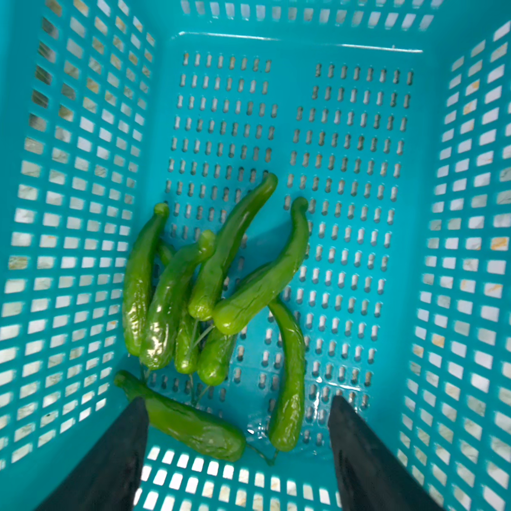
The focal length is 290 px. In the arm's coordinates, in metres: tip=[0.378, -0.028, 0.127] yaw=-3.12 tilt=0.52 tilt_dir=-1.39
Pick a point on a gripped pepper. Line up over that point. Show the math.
Gripped pepper: at (167, 307)
Where the gripper would land: (243, 335)
Offset right in the picture ≈ -0.046 m
Offset up in the picture ≈ 0.022 m
Picture right, in the arm's axes = (cos(yaw), sin(yaw)) = (cos(-3.12), sin(-3.12)) = (-1.000, -0.022)
Picture up, in the arm's axes = (-sin(yaw), cos(yaw)) = (0.022, -1.000)
Move = offset right × picture right + offset up × picture up = -0.046 × (-1.000, -0.022) + 0.022 × (0.022, -1.000) = (0.046, -0.021) m
Goal = tip + move = (0.378, -0.028) + (0.046, -0.021) = (0.424, -0.049) m
Length of the move = √(0.046² + (-0.021)²) = 0.051 m
Lined up before moving (within 0.02 m)? 0.051 ≥ 0.02, so no
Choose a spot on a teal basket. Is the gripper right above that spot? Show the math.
Teal basket: at (434, 116)
Where the gripper would land: (243, 335)
Offset right in the picture ≈ 0.127 m
Offset up in the picture ≈ 0.142 m
Picture right, in the arm's axes = (cos(yaw), sin(yaw)) = (cos(-3.12), sin(-3.12)) = (-1.000, -0.022)
Picture up, in the arm's axes = (-sin(yaw), cos(yaw)) = (0.022, -1.000)
Move = offset right × picture right + offset up × picture up = 0.127 × (-1.000, -0.022) + 0.142 × (0.022, -1.000) = (-0.124, -0.145) m
Goal = tip + move = (0.378, -0.028) + (-0.124, -0.145) = (0.254, -0.173) m
Length of the move = √((-0.124)² + (-0.145)²) = 0.191 m
Lined up (within 0.02 m)? 0.191 ≥ 0.02, so no
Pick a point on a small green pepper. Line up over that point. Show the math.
Small green pepper: at (235, 311)
Where the gripper would land: (243, 335)
Offset right in the picture ≈ -0.003 m
Offset up in the picture ≈ 0.022 m
Picture right, in the arm's axes = (cos(yaw), sin(yaw)) = (cos(-3.12), sin(-3.12)) = (-1.000, -0.022)
Picture up, in the arm's axes = (-sin(yaw), cos(yaw)) = (0.022, -1.000)
Move = offset right × picture right + offset up × picture up = -0.003 × (-1.000, -0.022) + 0.022 × (0.022, -1.000) = (0.003, -0.022) m
Goal = tip + move = (0.378, -0.028) + (0.003, -0.022) = (0.381, -0.050) m
Length of the move = √(0.003² + (-0.022)²) = 0.022 m
Lined up before moving (within 0.02 m)? 0.022 ≥ 0.02, so no
